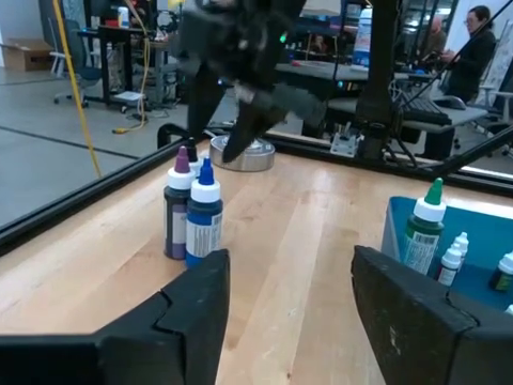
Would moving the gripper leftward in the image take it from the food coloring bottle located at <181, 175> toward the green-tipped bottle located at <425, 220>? No.
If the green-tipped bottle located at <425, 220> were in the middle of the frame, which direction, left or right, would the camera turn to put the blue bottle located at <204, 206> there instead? Left.
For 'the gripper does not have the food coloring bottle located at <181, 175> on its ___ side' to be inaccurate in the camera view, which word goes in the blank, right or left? Left.
